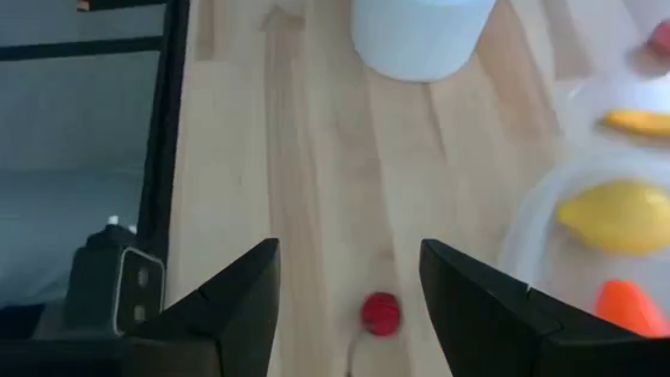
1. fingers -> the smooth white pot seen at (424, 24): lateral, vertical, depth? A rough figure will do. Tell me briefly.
That's 5 cm to the right, 7 cm up and 17 cm forward.
